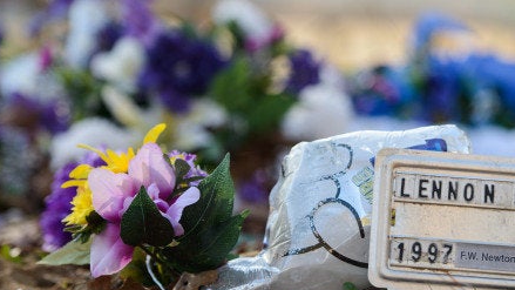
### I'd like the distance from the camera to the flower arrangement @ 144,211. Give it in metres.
0.728 m

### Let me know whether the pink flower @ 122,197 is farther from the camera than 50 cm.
yes

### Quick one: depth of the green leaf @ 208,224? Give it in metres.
0.757 m

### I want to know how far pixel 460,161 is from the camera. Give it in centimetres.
72.7 cm

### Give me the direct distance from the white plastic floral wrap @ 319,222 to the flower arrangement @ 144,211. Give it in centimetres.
9.5 cm

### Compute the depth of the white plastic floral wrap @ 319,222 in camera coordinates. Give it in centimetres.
74.9 cm

